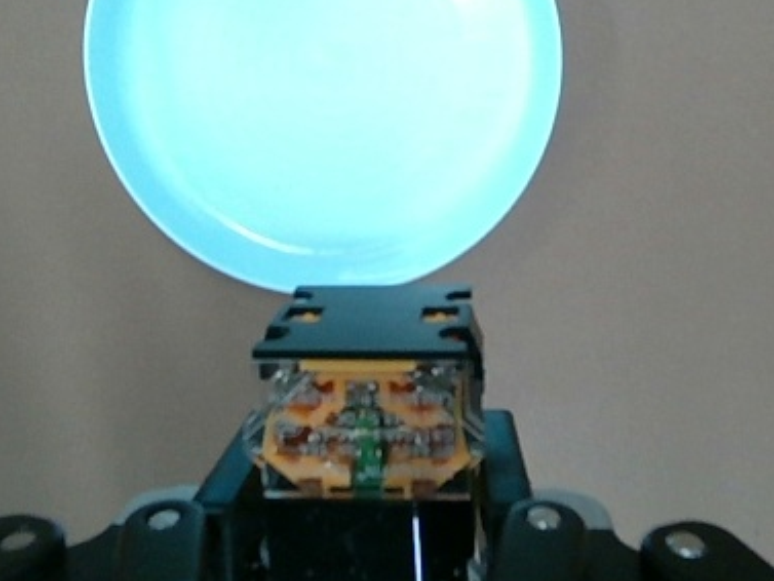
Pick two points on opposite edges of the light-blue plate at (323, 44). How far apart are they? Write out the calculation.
Actual size ≈ 18.6 cm
Edge pixels: (85, 68), (560, 33)
Size in pixels = √((560 − 85)² + (68 − 33)²) = 476 px
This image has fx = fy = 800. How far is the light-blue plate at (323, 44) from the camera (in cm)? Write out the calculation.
Distance from the camera = focal length × actual size ÷ size in pixels = 800 × 18.6 ÷ 476 = 31.3 cm
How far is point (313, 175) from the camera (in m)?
0.33
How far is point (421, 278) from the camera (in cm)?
34.8
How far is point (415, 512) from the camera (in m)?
0.13
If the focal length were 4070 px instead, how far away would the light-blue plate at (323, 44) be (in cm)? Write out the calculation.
Distance from the camera = focal length × actual size ÷ size in pixels = 4070 × 18.6 ÷ 476 = 159.0 cm
